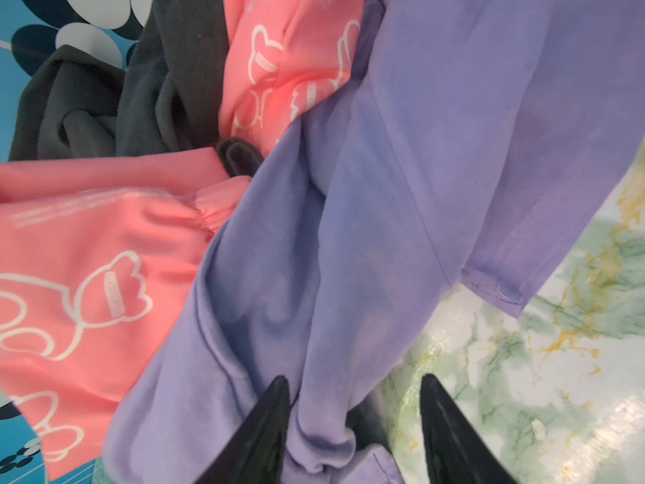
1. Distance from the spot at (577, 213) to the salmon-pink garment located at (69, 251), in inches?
They're about 9.5 in apart.
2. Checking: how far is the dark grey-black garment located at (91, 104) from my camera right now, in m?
About 0.273 m from the camera.
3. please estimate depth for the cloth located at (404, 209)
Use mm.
About 120 mm.
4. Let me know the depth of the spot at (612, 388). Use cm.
12.4 cm, roughly.
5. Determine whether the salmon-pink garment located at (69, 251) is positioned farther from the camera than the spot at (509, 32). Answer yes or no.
yes
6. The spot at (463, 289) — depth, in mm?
Estimated at 162 mm.
